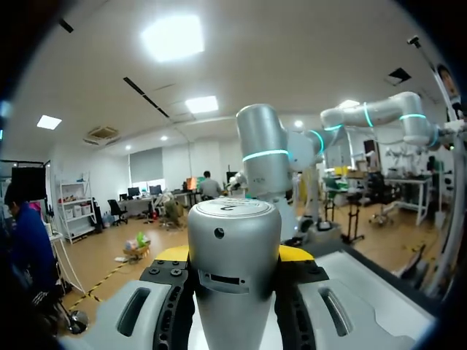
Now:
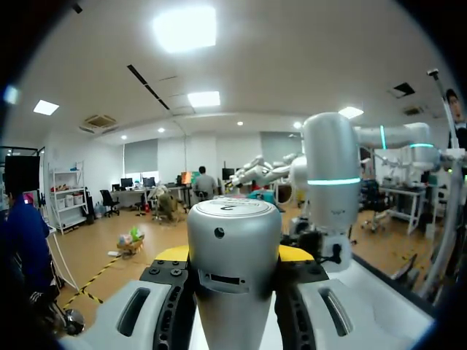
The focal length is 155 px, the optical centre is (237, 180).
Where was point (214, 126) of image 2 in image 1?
[215, 131]
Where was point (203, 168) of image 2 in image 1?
[207, 172]
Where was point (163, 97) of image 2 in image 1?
[162, 105]
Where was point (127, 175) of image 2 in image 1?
[134, 184]
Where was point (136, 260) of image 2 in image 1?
[142, 265]
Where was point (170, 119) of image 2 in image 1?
[171, 127]
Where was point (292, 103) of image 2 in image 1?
[290, 101]
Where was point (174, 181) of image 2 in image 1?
[180, 188]
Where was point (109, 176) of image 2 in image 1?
[116, 186]
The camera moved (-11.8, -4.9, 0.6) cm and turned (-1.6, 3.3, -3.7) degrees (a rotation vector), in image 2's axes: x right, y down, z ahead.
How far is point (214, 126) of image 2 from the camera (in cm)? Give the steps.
Match in image 1: (215, 131)
Lens distortion: small
Corrected for the turn = (215, 131) rotated by (1.6, -3.3, 3.7) degrees = (209, 124)
Parallax in x = 209 - 214 = -5 px, too small to triangulate
Depth by eye ≈ 435.0 cm
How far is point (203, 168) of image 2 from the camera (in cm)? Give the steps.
Match in image 1: (207, 172)
Lens distortion: small
Corrected for the turn = (207, 172) rotated by (1.6, -3.3, 3.7) degrees = (198, 165)
Parallax in x = 198 - 203 = -5 px, too small to triangulate
Depth by eye ≈ 407.6 cm
